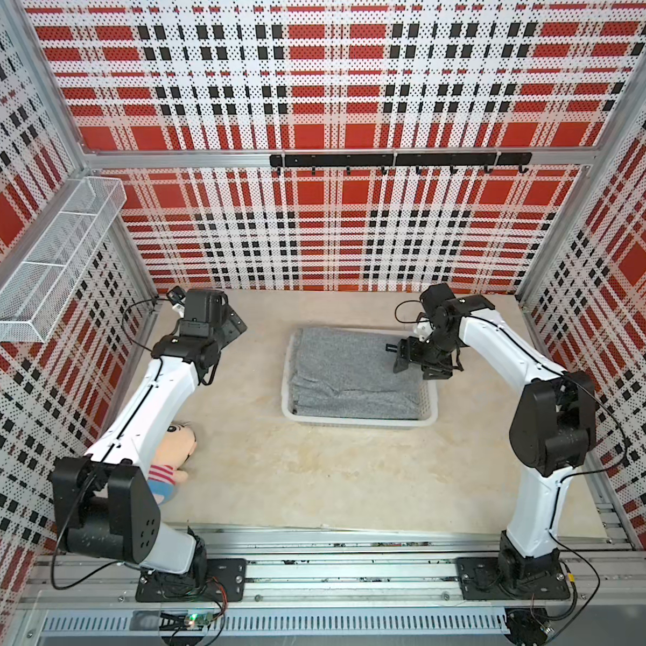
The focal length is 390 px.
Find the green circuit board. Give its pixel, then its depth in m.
(192, 620), 0.702 m
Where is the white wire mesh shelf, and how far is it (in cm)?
(29, 306), 70.1 cm
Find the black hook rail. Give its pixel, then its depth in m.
(312, 161), 0.898 m
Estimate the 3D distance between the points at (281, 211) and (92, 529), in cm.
84.5
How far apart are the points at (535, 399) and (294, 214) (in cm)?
77.4
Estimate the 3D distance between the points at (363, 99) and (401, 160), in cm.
15.8
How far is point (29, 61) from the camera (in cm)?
74.6
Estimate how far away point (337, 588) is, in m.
0.744
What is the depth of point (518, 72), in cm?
79.9
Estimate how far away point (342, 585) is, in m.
0.751
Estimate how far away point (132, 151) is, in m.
0.915
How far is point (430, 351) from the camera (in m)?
0.802
